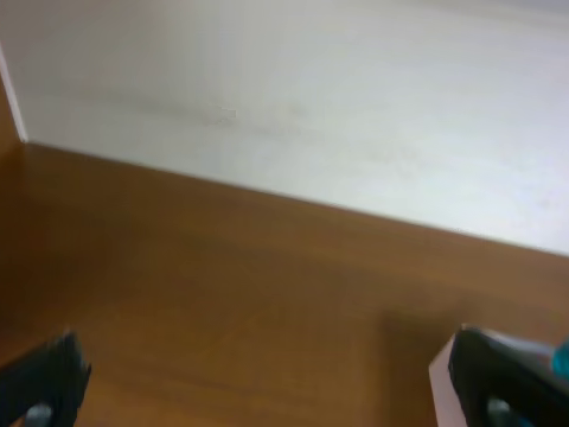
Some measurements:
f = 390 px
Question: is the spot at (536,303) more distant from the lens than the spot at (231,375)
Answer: yes

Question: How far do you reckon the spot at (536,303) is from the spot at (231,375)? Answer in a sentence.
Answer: From the spot at (536,303) to the spot at (231,375) it is 19.4 in.

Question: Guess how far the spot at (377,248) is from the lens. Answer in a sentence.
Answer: Along the camera's viewing axis, the spot at (377,248) is 25.8 in out.

